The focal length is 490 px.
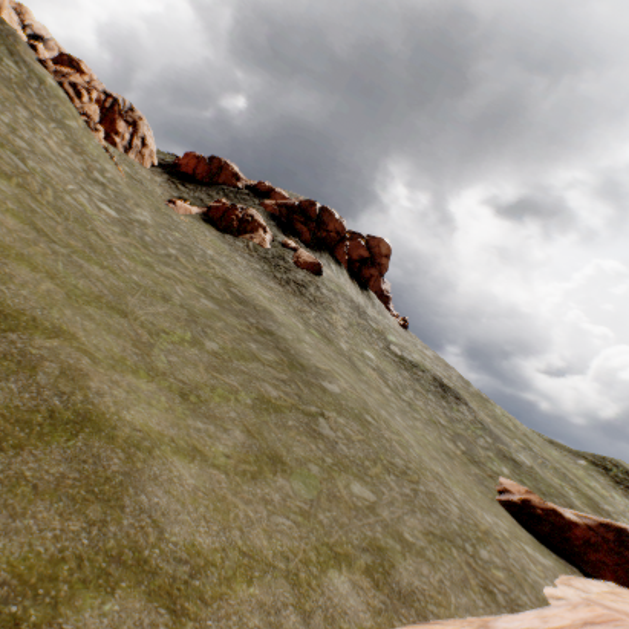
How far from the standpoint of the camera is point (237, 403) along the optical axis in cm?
1641

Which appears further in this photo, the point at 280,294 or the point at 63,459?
the point at 280,294

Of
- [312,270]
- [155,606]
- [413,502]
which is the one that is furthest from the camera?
[312,270]

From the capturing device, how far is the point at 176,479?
35.0 ft

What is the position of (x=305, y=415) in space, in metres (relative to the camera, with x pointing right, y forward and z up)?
(-0.34, 18.70, -3.74)

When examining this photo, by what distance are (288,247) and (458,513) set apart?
99.0ft

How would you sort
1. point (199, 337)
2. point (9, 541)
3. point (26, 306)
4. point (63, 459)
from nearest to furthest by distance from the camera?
1. point (9, 541)
2. point (63, 459)
3. point (26, 306)
4. point (199, 337)

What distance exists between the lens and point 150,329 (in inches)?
663

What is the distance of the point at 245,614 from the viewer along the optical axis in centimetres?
898

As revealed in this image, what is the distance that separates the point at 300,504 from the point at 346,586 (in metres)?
2.46

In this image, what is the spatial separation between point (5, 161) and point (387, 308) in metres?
50.3

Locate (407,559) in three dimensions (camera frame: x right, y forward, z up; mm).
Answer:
(2597, 14070, -6760)

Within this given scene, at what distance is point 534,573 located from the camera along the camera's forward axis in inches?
776

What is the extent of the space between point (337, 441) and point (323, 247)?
36.3 meters

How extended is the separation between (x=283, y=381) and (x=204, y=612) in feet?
40.0

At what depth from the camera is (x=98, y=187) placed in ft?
92.2

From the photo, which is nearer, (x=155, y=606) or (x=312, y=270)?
(x=155, y=606)

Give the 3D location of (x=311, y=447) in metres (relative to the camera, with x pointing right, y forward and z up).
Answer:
(-0.10, 16.67, -4.40)

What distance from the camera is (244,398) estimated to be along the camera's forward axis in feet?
55.7

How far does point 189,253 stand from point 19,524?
23611mm

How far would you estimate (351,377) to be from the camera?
93.3ft

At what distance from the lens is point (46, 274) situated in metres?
14.3

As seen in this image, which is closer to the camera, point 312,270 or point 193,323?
point 193,323
